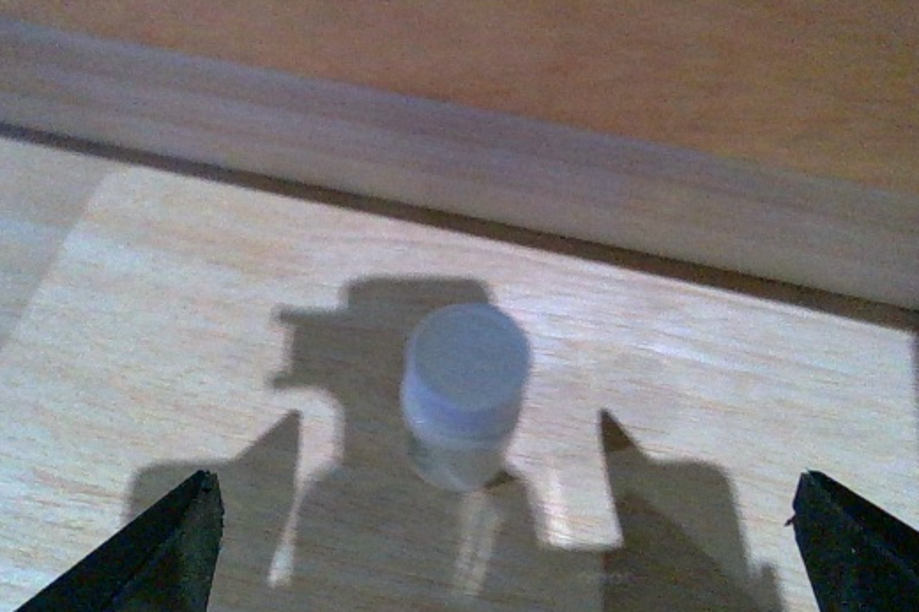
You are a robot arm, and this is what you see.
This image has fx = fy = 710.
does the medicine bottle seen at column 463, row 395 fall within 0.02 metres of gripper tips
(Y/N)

N.

